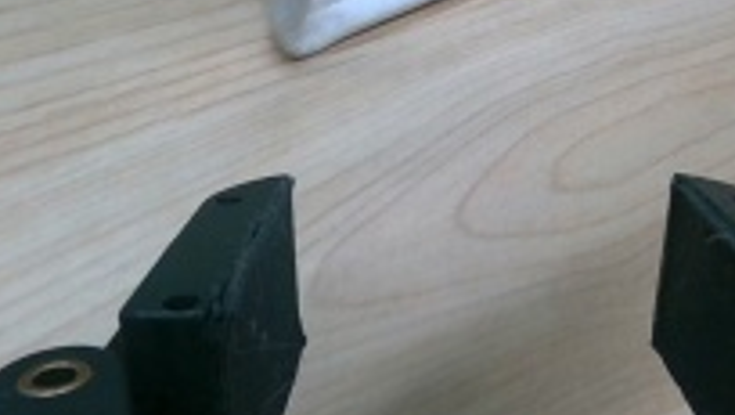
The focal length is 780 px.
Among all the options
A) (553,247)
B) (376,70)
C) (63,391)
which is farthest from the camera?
(376,70)

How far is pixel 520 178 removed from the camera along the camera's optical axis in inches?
5.87

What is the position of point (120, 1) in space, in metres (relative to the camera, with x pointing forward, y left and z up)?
(0.169, 0.050, 0.042)

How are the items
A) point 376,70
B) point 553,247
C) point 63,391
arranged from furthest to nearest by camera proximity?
point 376,70 → point 553,247 → point 63,391

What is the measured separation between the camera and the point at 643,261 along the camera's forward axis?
0.460ft

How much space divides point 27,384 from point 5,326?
0.208ft

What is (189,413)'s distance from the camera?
75mm

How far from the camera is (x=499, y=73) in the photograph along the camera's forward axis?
6.42 inches

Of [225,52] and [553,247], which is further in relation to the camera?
[225,52]

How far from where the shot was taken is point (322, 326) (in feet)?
0.428

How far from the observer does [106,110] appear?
0.153m

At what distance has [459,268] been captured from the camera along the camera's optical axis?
0.138m

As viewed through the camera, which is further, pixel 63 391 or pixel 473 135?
pixel 473 135

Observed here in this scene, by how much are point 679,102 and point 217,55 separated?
0.313ft

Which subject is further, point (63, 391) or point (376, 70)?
point (376, 70)

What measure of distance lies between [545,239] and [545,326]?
0.018m

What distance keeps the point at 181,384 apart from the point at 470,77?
106 millimetres

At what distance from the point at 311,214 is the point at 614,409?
6.3 cm

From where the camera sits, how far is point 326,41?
0.534ft

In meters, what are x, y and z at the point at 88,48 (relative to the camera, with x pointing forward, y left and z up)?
(0.161, 0.054, 0.031)

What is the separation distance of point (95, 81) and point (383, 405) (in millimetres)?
85

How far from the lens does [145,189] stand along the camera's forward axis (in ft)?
0.472

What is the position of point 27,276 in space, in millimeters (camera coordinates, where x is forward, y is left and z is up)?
(134, 56, -12)
